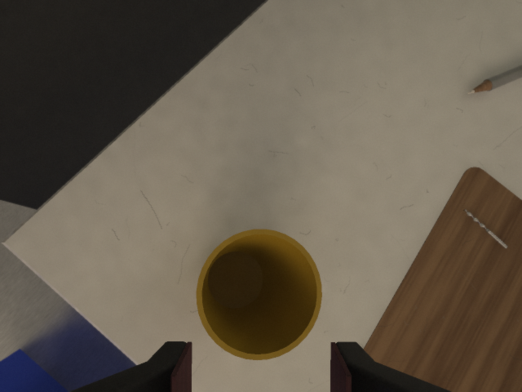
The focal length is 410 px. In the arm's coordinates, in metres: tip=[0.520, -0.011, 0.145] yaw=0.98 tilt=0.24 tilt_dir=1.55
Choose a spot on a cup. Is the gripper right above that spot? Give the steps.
Cup: pixel (258, 294)
Where the gripper would land: (215, 303)
Error right in the picture ≈ 0.035 m
Error up in the picture ≈ 0.005 m
Picture right, in the arm's axes = (cos(yaw), sin(yaw)) = (cos(0.98), sin(0.98)) = (0.557, 0.830)
Picture up, in the arm's axes = (-sin(yaw), cos(yaw)) = (-0.830, 0.557)
Move = error right · picture right + error up · picture up = 0.035 · (0.557, 0.830) + 0.005 · (-0.830, 0.557) = (0.015, 0.032) m
Target = tip + move = (0.520, -0.011) + (0.015, 0.032) = (0.535, 0.021) m
Length of the move = √(0.015² + 0.032²) = 0.035 m
Lined up (within 0.02 m)? 0.035 ≥ 0.02, so no
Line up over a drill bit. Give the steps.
Drill bit: pixel (487, 230)
Where the gripper would land: (215, 303)
Error right in the picture ≈ 0.243 m
Error up in the picture ≈ 0.057 m
Picture right, in the arm's axes = (cos(yaw), sin(yaw)) = (cos(0.98), sin(0.98)) = (0.557, 0.830)
Picture up, in the arm's axes = (-sin(yaw), cos(yaw)) = (-0.830, 0.557)
Move = error right · picture right + error up · picture up = 0.243 · (0.557, 0.830) + 0.057 · (-0.830, 0.557) = (0.088, 0.233) m
Target = tip + move = (0.520, -0.011) + (0.088, 0.233) = (0.608, 0.222) m
Length of the move = √(0.088² + 0.233²) = 0.249 m
Lined up already (within 0.02 m)? 0.249 ≥ 0.02, so no
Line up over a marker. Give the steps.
Marker: pixel (499, 80)
Where the gripper would land: (215, 303)
Error right in the picture ≈ 0.260 m
Error up in the picture ≈ 0.195 m
Picture right, in the arm's axes = (cos(yaw), sin(yaw)) = (cos(0.98), sin(0.98)) = (0.557, 0.830)
Picture up, in the arm's axes = (-sin(yaw), cos(yaw)) = (-0.830, 0.557)
Move = error right · picture right + error up · picture up = 0.260 · (0.557, 0.830) + 0.195 · (-0.830, 0.557) = (-0.017, 0.324) m
Target = tip + move = (0.520, -0.011) + (-0.017, 0.324) = (0.503, 0.313) m
Length of the move = √((-0.017)² + 0.324²) = 0.324 m
Lined up already (within 0.02 m)? 0.324 ≥ 0.02, so no
